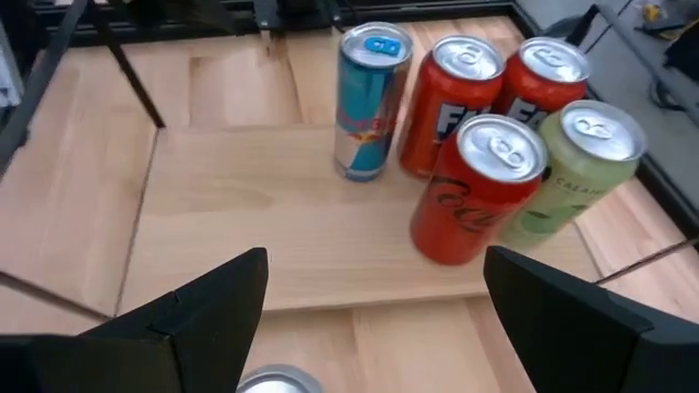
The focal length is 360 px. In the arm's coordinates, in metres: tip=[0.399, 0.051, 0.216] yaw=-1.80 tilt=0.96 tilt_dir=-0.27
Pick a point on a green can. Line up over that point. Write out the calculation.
Green can: at (593, 135)
Where the gripper would land: (346, 372)
Error right in the picture ≈ 0.153 m
Error up in the picture ≈ 0.116 m
Picture right, in the arm's axes = (cos(yaw), sin(yaw)) = (cos(-1.80), sin(-1.80)) = (-0.227, -0.974)
Picture up, in the arm's axes = (-sin(yaw), cos(yaw)) = (0.974, -0.227)
Move = error right * picture right + error up * picture up = 0.153 * (-0.227, -0.974) + 0.116 * (0.974, -0.227) = (0.078, -0.175) m
Goal = tip + move = (0.399, 0.051) + (0.078, -0.175) = (0.477, -0.124) m
Distance to move = sqrt(0.078^2 + (-0.175)^2) = 0.192 m
Lined up before moving (within 0.02 m)? 0.192 >= 0.02, so no
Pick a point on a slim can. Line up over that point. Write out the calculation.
Slim can: at (375, 56)
Where the gripper would land: (346, 372)
Error right in the picture ≈ 0.010 m
Error up in the picture ≈ 0.171 m
Picture right, in the arm's axes = (cos(yaw), sin(yaw)) = (cos(-1.80), sin(-1.80)) = (-0.227, -0.974)
Picture up, in the arm's axes = (-sin(yaw), cos(yaw)) = (0.974, -0.227)
Move = error right * picture right + error up * picture up = 0.010 * (-0.227, -0.974) + 0.171 * (0.974, -0.227) = (0.164, -0.049) m
Goal = tip + move = (0.399, 0.051) + (0.164, -0.049) = (0.563, 0.002) m
Distance to move = sqrt(0.164^2 + (-0.049)^2) = 0.171 m
Lined up before moving (within 0.02 m)? 0.171 >= 0.02, so no
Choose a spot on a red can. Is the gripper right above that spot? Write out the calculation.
Red can: at (492, 163)
Where the gripper would land: (346, 372)
Error right in the picture ≈ 0.079 m
Error up in the picture ≈ 0.089 m
Picture right, in the arm's axes = (cos(yaw), sin(yaw)) = (cos(-1.80), sin(-1.80)) = (-0.227, -0.974)
Picture up, in the arm's axes = (-sin(yaw), cos(yaw)) = (0.974, -0.227)
Move = error right * picture right + error up * picture up = 0.079 * (-0.227, -0.974) + 0.089 * (0.974, -0.227) = (0.069, -0.097) m
Goal = tip + move = (0.399, 0.051) + (0.069, -0.097) = (0.468, -0.046) m
Distance to move = sqrt(0.069^2 + (-0.097)^2) = 0.119 m
Lined up (within 0.02 m)? 0.119 >= 0.02, so no
